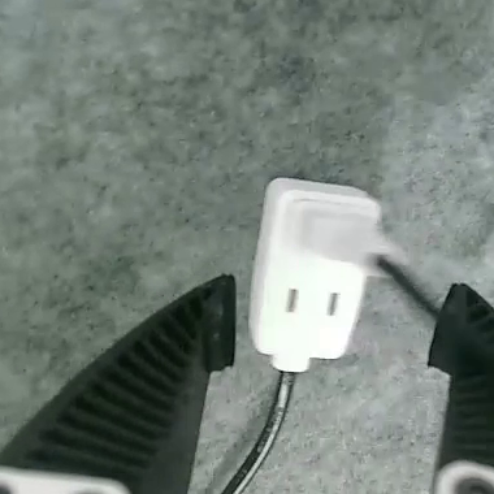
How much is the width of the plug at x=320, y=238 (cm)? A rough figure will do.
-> 3cm
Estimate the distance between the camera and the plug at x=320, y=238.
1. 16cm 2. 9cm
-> 1. 16cm
